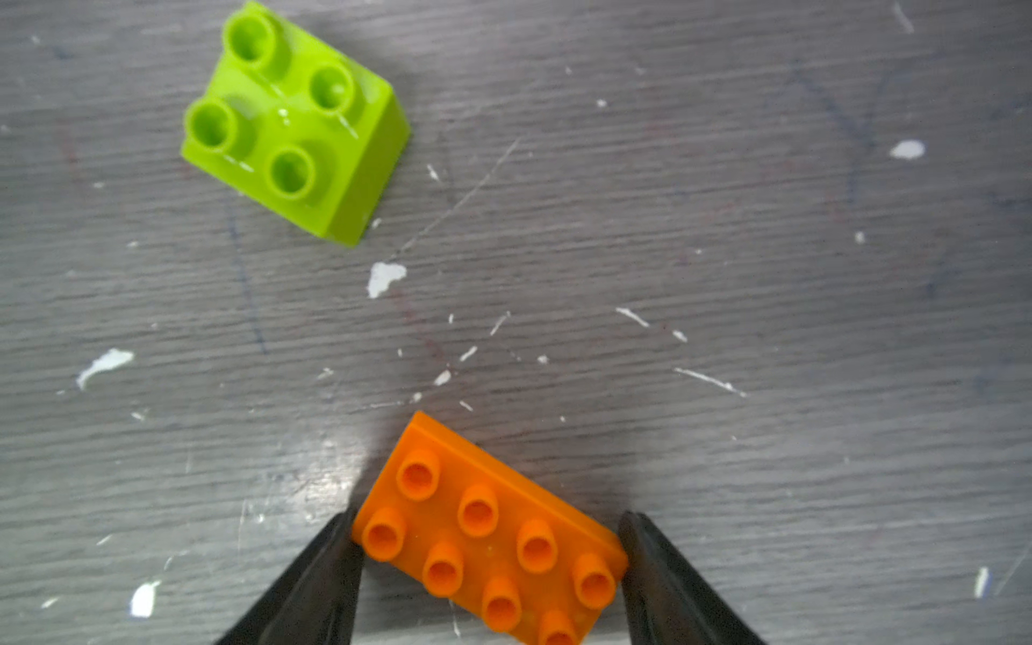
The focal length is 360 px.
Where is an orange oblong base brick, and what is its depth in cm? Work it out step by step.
Position in the image: (489, 538)
Endpoints: (380, 474), (601, 610)
Size in pixels = √((601 - 380)² + (610 - 474)²) = 259 px
True size ≈ 5.7 cm
Distance = focal length × true size / size in pixels = 360 × 5.7 / 259 = 7.9 cm
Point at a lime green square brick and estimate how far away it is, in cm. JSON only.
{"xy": [295, 124], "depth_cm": 6.8}
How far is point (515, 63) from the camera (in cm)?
8.6
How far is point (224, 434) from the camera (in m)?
0.093
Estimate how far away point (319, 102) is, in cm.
6.6
